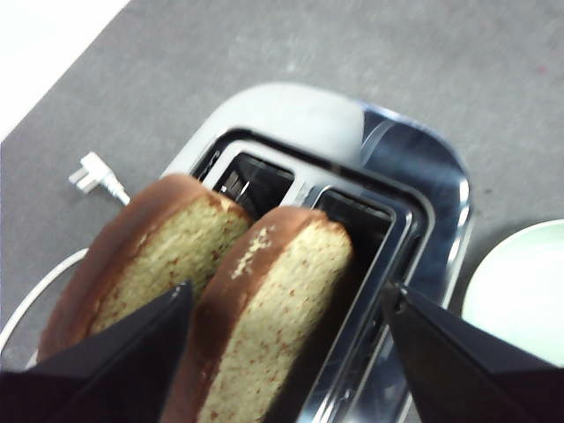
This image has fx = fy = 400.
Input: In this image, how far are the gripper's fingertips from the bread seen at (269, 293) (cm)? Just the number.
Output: 1.4
